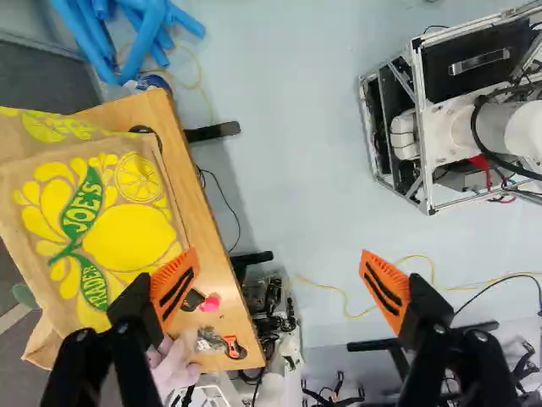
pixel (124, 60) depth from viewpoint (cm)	99.1
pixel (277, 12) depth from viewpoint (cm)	93.6
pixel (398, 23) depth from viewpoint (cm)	92.3
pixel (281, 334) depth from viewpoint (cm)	117.0
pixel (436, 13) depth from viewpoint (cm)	89.4
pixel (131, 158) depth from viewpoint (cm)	44.0
